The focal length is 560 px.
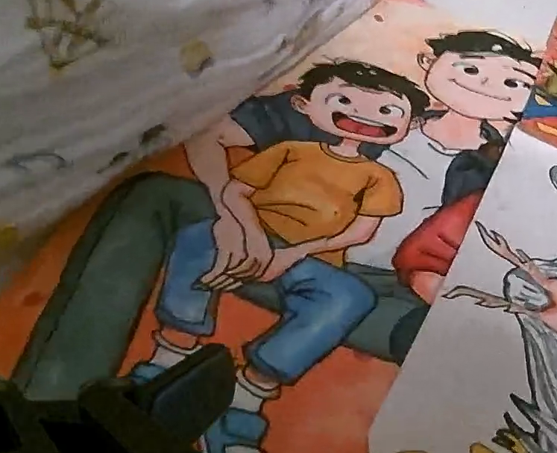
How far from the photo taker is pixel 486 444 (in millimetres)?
159

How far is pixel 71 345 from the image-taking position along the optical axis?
188mm

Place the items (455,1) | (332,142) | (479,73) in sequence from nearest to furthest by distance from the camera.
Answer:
(332,142) → (479,73) → (455,1)

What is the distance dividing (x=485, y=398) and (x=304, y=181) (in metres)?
0.125

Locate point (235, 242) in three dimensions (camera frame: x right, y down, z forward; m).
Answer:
(-0.017, 0.006, 0.223)

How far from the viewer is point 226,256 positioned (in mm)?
218

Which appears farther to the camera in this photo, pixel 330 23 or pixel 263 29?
pixel 330 23

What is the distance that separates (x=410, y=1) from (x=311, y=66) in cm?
12.3

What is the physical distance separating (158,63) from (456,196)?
14.4cm

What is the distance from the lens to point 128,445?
0.076 metres

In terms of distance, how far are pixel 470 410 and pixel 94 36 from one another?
17.5 cm

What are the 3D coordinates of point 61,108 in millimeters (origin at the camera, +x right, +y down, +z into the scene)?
(-74, -38, 173)

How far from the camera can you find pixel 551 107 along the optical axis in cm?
29.8

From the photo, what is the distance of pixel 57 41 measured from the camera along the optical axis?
158 millimetres

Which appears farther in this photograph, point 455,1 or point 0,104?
point 455,1

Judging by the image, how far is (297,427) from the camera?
17.1cm

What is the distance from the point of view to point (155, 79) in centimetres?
20.2

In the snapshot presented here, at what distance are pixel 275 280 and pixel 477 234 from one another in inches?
3.47

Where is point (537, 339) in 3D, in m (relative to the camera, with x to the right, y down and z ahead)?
(0.095, 0.044, 0.188)

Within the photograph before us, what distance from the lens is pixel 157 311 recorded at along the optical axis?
20.0 cm

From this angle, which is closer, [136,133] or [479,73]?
[136,133]

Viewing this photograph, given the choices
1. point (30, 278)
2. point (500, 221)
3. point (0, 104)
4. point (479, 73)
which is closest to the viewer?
point (0, 104)

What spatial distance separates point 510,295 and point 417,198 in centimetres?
6.5
